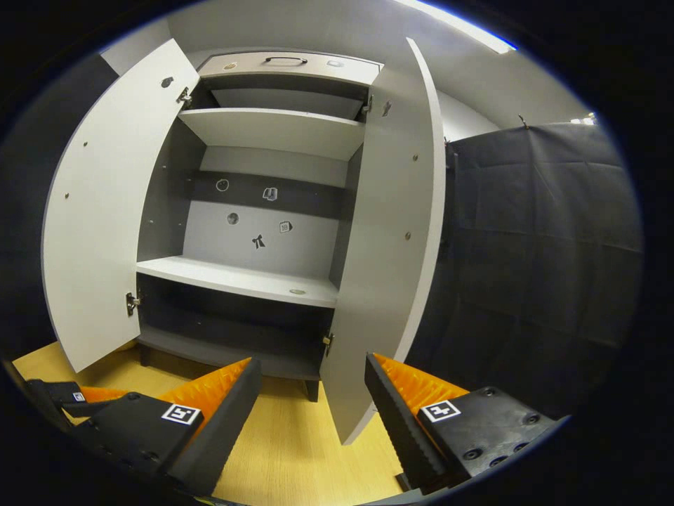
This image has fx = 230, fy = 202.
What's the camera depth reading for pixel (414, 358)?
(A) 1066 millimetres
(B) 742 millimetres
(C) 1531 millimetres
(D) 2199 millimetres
A

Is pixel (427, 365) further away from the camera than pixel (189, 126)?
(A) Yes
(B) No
A

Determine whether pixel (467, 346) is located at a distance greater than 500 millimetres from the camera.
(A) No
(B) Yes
B

